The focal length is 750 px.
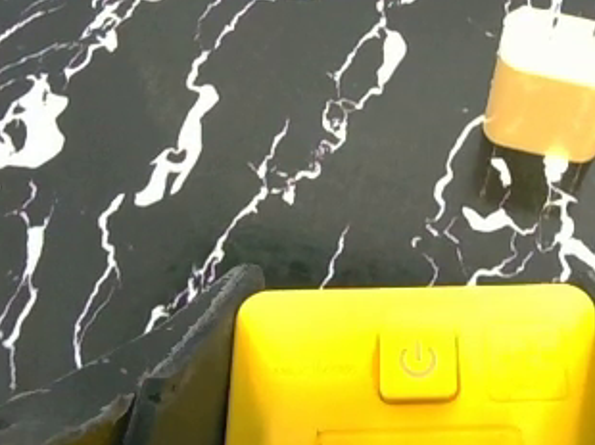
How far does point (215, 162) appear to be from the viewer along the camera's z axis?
26.5 cm

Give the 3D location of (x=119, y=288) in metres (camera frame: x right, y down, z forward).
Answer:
(-0.054, 0.020, 0.245)

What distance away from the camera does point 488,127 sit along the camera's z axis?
0.846 ft

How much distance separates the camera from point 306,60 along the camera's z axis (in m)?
0.28

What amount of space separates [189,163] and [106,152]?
29mm

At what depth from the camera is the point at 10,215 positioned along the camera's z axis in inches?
10.30

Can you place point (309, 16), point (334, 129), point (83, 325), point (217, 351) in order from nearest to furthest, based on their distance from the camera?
1. point (217, 351)
2. point (83, 325)
3. point (334, 129)
4. point (309, 16)

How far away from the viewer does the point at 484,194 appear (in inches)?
9.84

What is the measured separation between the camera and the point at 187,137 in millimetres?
271

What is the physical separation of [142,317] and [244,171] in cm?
5.9

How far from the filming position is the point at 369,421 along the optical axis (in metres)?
0.08

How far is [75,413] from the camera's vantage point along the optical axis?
8.5 centimetres

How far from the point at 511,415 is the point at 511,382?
1.1cm

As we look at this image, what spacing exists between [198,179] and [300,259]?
1.84 inches

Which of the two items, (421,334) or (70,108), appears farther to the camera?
(70,108)

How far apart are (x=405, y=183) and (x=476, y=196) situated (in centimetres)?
2.5

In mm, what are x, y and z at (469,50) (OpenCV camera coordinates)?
(66, -66, 281)

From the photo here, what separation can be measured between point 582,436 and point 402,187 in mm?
188

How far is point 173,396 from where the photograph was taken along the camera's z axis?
0.301 ft

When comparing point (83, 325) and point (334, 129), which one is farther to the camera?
point (334, 129)

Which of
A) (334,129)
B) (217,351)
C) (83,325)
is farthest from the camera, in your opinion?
(334,129)

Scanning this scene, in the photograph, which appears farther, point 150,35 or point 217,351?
point 150,35

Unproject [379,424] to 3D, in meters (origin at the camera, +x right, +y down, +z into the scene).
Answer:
(0.011, 0.027, 0.101)
